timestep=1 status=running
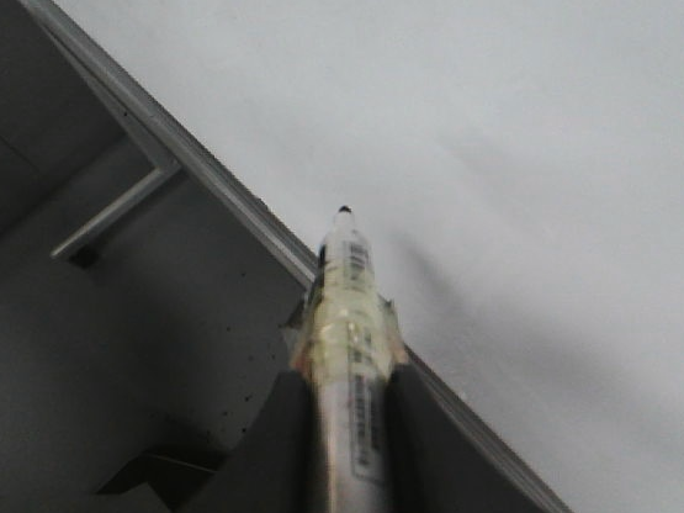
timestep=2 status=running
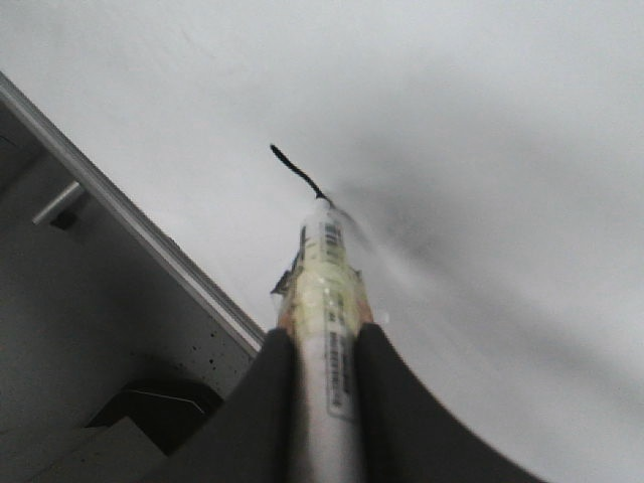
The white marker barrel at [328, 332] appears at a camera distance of 11cm.
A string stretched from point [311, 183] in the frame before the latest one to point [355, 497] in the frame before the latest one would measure 22cm.
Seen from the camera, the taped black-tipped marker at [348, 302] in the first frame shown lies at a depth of 13cm.
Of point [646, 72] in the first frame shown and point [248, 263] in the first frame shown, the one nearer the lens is point [646, 72] in the first frame shown.
